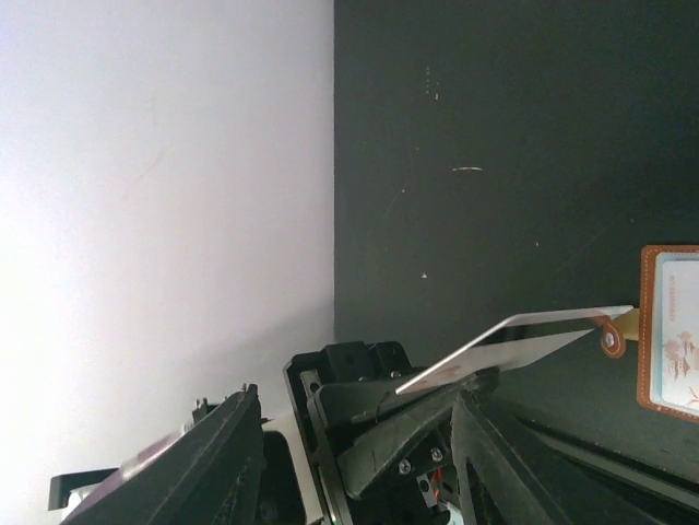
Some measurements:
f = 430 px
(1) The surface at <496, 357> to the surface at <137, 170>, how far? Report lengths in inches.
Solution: About 25.3 in, straight-line.
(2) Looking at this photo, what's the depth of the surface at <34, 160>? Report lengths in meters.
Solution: 0.590 m.
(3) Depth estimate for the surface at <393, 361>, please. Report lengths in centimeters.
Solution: Estimated at 24.4 cm.
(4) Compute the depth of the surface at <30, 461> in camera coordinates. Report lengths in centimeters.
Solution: Roughly 58.3 cm.
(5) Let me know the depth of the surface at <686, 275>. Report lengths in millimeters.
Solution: Close to 250 mm.
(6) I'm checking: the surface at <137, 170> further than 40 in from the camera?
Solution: no
